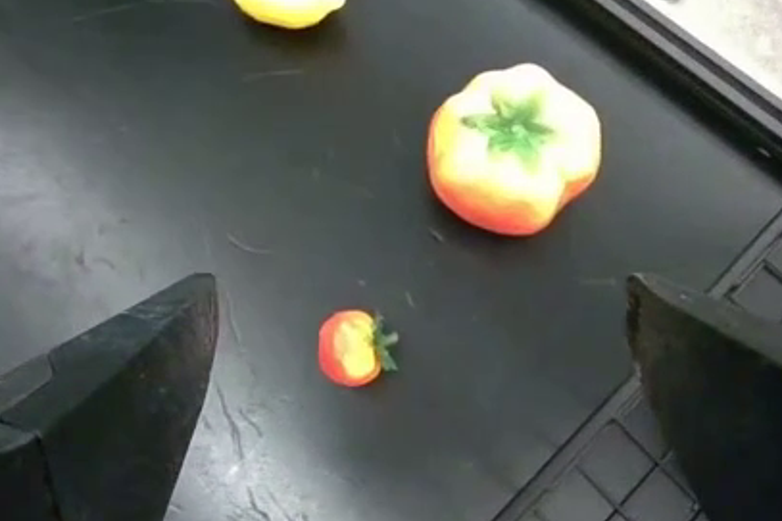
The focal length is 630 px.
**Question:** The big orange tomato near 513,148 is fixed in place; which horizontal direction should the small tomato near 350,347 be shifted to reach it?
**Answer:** right

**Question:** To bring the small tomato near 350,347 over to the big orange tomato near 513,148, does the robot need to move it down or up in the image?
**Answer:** up

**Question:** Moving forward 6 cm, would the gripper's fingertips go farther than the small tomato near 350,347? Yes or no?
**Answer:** no

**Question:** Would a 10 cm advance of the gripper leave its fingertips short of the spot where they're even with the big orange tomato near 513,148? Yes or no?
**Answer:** yes

